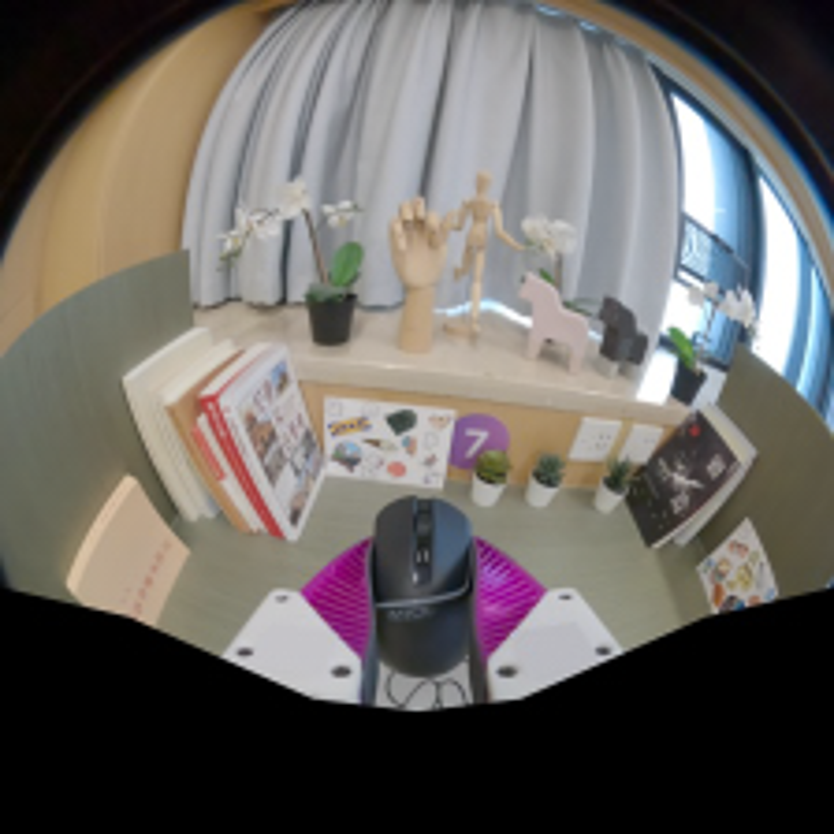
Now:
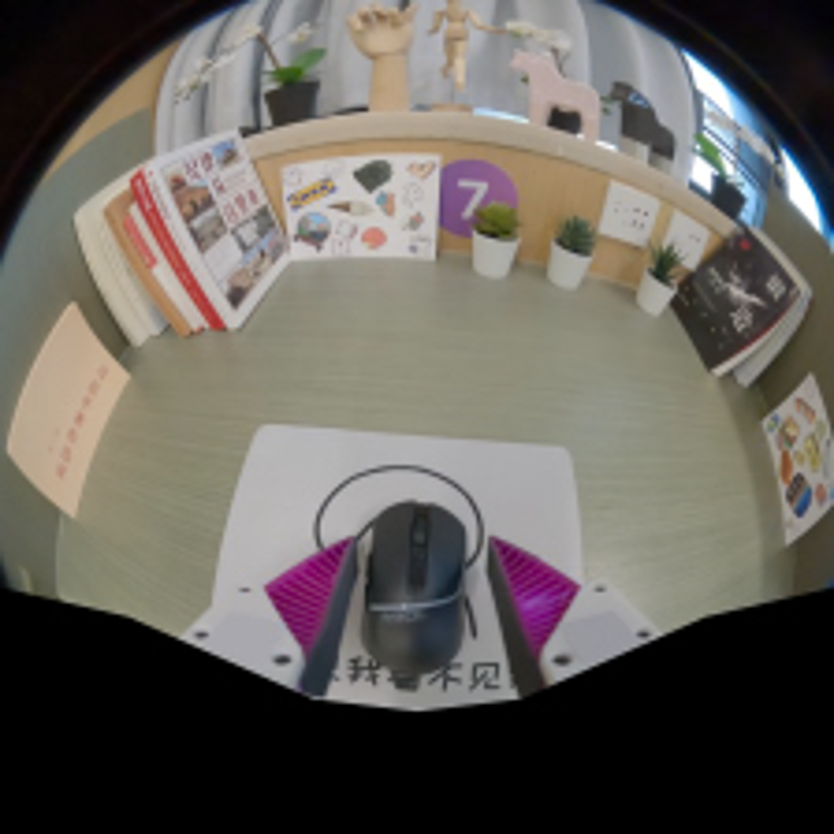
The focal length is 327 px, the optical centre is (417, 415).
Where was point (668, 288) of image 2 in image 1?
[619, 495]
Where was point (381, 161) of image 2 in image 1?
[409, 411]
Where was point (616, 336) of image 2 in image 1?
[573, 544]
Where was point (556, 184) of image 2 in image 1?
[540, 428]
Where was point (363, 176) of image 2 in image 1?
[393, 421]
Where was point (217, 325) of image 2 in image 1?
[276, 534]
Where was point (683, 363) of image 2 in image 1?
[626, 549]
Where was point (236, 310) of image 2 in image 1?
[294, 527]
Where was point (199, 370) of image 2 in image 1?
[267, 571]
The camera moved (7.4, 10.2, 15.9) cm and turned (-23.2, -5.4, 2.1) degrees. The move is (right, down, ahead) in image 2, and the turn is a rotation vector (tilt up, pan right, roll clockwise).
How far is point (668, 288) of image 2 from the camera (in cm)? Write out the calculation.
In image 1: (619, 495)
Lens distortion: too large to triangulate
Estimated depth ≈ 31.8 cm
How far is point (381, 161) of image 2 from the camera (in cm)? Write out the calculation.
In image 1: (409, 411)
Lens distortion: too large to triangulate
Estimated depth ≈ 30.4 cm
